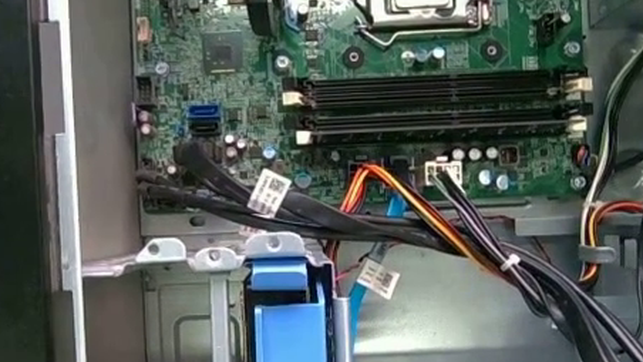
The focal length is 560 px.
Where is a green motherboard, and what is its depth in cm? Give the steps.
Position in the image: (202, 66)
Edge pixels: (137, 42), (582, 42)
Apparent size = 582 − 137 = 445 px
Real size ≈ 24.4 cm
Depth = focal length × real size / apparent size = 560 × 24.4 / 445 = 30.7 cm
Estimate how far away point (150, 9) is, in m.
0.310
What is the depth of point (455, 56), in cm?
30.7
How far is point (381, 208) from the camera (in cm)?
30.9
